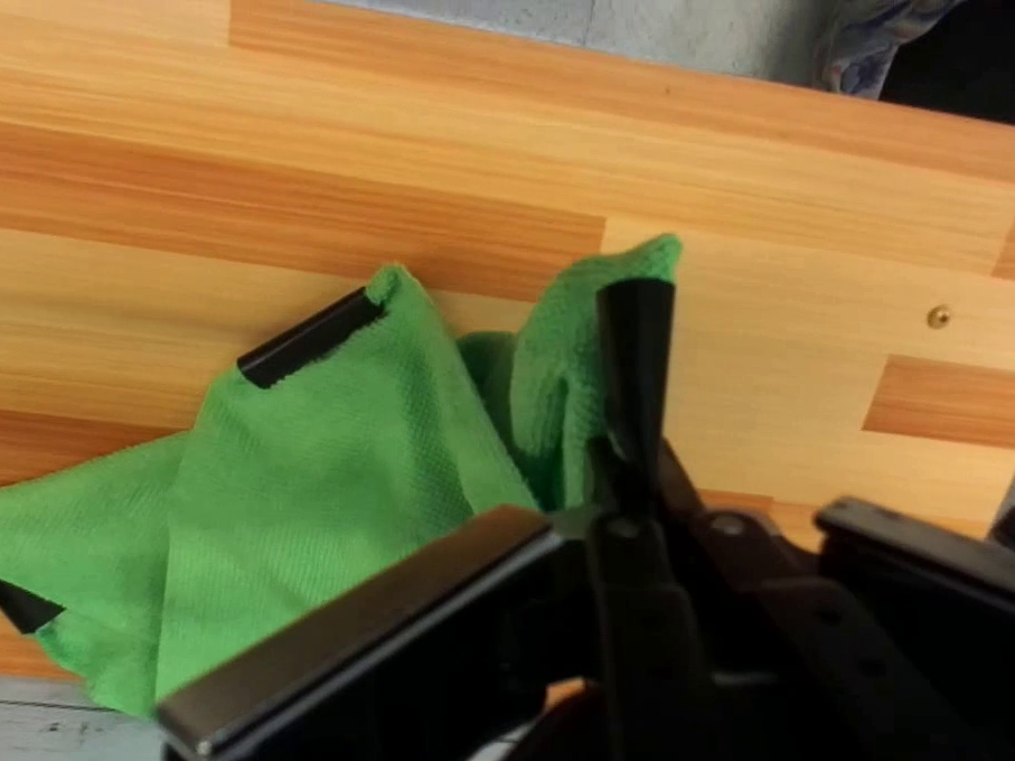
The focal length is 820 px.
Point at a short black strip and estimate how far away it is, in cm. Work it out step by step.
Pixel: (303, 345)
Opposite edges: (246, 377), (374, 303)
Apparent size = sqrt((374 - 246)^2 + (377 - 303)^2) = 148 px
Real size: about 4.7 cm
Distance from the camera = focal length * real size / apparent size = 820 * 4.7 / 148 = 26.0 cm
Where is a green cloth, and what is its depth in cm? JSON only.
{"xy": [209, 529], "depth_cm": 26.8}
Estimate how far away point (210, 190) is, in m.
0.249
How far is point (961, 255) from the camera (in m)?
0.264
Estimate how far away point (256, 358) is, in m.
0.261
